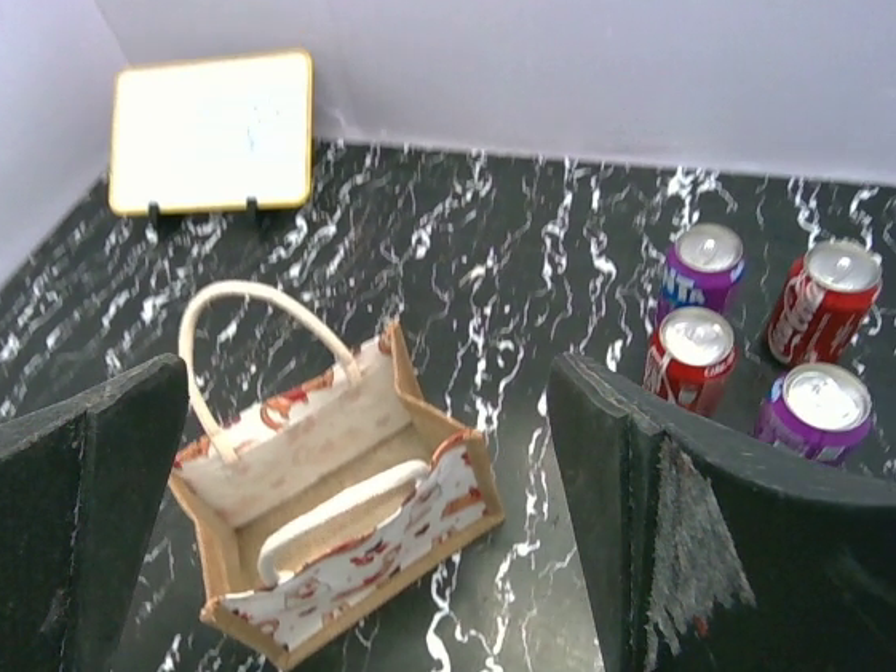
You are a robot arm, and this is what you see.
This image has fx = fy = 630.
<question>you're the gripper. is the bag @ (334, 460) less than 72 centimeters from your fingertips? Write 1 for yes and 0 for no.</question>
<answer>1</answer>
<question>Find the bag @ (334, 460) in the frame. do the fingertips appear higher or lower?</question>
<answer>higher</answer>
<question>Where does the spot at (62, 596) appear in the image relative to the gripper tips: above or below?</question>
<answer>below</answer>
